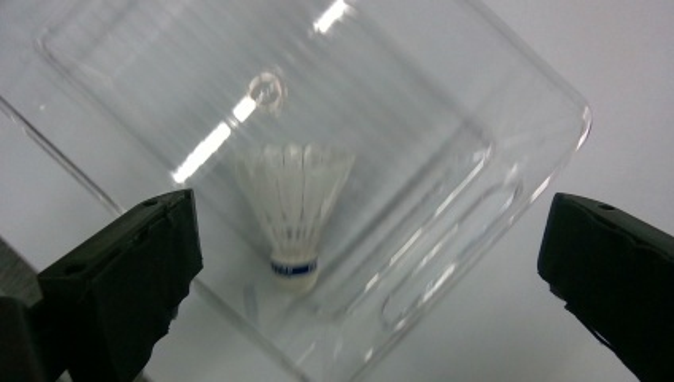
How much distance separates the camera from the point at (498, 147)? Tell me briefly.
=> In this image, the depth of the point at (498, 147) is roughly 21.1 centimetres.
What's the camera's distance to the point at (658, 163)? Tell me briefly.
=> The z-distance from the camera to the point at (658, 163) is 21.4 centimetres.
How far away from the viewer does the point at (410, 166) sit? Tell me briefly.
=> In camera coordinates, the point at (410, 166) has a depth of 20.9 centimetres.
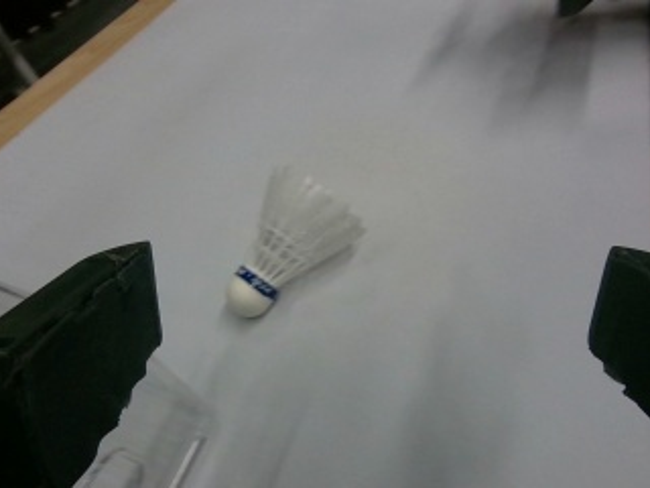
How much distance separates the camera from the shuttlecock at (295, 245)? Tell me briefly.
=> In this image, the depth of the shuttlecock at (295, 245) is roughly 23.5 centimetres.
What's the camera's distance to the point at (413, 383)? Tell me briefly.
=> The z-distance from the camera to the point at (413, 383) is 21.4 centimetres.
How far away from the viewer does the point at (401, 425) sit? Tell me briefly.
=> In camera coordinates, the point at (401, 425) has a depth of 20.3 centimetres.
